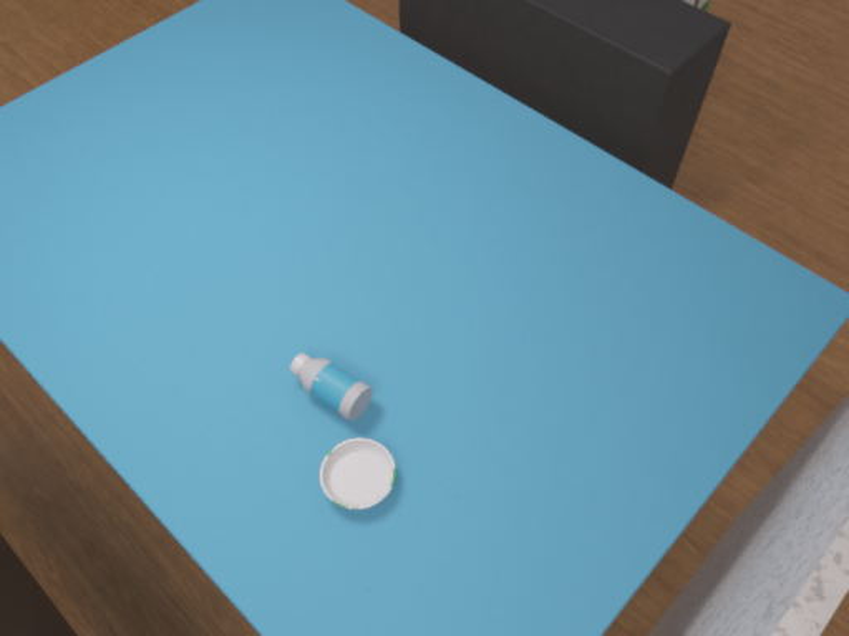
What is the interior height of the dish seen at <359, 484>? 0.6 inches
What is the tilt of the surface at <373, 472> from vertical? 90 degrees
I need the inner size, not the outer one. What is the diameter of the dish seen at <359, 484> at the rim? 3.4 inches
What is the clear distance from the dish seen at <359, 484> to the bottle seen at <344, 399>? 1.1 inches
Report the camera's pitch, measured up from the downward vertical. 35 degrees
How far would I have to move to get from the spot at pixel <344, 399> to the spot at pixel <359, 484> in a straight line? 4.1 inches
